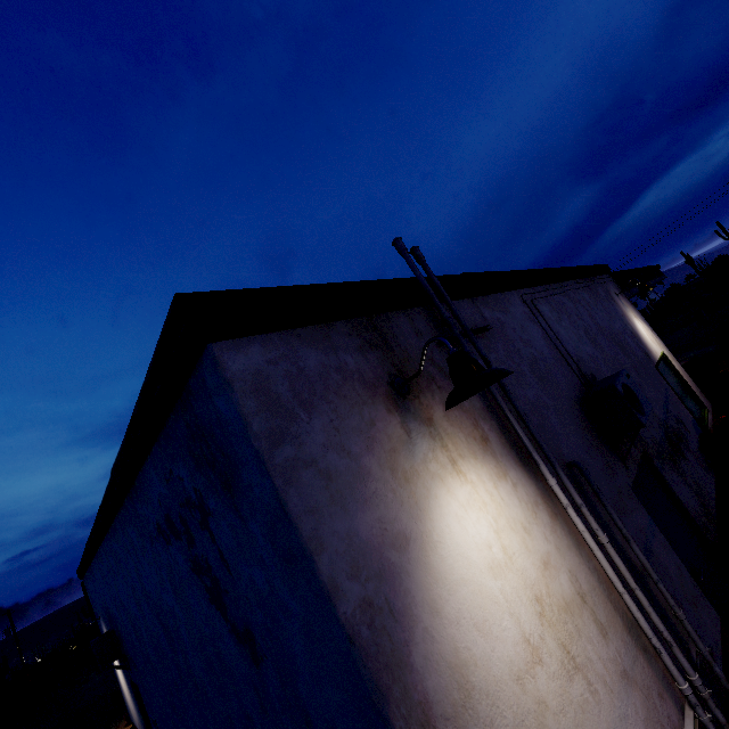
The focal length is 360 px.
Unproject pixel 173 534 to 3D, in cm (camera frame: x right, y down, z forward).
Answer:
(-162, 144, 309)

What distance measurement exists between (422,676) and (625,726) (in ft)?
5.41

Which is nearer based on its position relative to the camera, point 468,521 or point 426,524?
point 426,524

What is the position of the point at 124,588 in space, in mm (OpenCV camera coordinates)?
(-3692, 3447, 5613)

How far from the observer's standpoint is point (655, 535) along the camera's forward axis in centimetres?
372

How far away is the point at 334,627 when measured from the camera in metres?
1.62

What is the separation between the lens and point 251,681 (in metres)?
2.54

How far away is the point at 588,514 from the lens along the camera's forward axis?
296cm

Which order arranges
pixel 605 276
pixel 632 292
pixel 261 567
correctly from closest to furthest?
1. pixel 261 567
2. pixel 605 276
3. pixel 632 292

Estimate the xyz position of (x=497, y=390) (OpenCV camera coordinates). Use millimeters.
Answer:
(1214, 235, 3336)

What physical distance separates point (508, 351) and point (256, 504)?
9.86ft

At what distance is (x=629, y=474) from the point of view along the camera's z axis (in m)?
4.10

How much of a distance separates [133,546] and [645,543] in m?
5.57

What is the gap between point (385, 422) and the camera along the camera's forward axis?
7.65ft

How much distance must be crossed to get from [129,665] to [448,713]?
8.97m

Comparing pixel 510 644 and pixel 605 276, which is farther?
pixel 605 276

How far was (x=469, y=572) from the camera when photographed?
2.13 m

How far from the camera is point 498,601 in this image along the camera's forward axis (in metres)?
2.14

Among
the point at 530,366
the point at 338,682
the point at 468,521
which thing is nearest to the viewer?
the point at 338,682

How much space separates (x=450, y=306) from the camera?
133 inches

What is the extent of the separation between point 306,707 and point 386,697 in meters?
0.78

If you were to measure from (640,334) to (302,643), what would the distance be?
9.34 m
